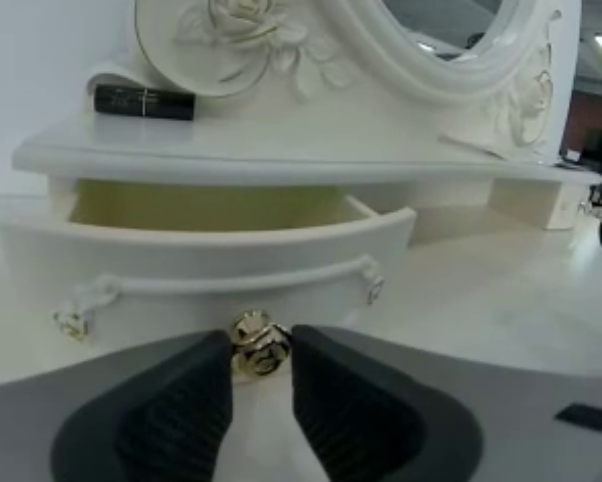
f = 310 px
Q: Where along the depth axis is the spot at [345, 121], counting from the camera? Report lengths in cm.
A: around 29.3 cm
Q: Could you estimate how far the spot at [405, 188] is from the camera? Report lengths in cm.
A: around 36.3 cm
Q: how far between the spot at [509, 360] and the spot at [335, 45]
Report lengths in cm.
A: around 28.4 cm
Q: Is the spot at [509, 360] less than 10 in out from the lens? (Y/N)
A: Y
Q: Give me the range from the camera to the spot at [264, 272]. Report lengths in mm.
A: around 117 mm
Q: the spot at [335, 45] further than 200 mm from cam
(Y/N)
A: Y
